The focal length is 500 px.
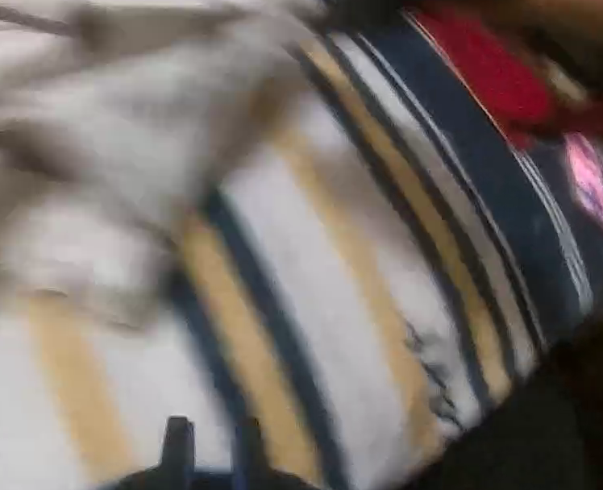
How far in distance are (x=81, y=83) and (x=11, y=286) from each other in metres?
0.145

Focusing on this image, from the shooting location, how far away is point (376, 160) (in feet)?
1.165

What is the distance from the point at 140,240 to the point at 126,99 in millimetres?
101

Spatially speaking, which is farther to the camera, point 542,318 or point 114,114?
point 542,318

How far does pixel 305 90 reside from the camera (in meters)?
0.363

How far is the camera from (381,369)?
26.5 centimetres

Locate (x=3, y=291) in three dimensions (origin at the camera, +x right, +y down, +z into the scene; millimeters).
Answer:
(-133, 18, 194)

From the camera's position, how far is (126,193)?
248mm

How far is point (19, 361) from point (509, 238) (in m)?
0.366

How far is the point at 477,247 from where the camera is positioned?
1.190 feet

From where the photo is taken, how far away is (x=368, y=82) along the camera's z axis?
409 millimetres

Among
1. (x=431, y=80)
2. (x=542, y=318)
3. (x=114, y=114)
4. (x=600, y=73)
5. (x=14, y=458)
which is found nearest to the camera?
(x=14, y=458)

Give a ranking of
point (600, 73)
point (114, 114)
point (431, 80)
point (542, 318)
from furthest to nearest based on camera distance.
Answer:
point (431, 80) > point (542, 318) > point (114, 114) > point (600, 73)

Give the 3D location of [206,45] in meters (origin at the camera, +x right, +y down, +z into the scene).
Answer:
(-0.065, -0.151, 0.347)

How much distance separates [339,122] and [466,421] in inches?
8.79

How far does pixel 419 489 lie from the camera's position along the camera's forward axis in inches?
9.38

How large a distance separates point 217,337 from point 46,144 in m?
0.139

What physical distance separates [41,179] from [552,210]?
452 mm

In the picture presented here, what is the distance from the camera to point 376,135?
14.63 inches

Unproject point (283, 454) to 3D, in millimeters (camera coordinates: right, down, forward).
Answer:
(-6, 96, 216)

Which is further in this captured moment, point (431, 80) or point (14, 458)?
point (431, 80)

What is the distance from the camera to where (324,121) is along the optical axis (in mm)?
352
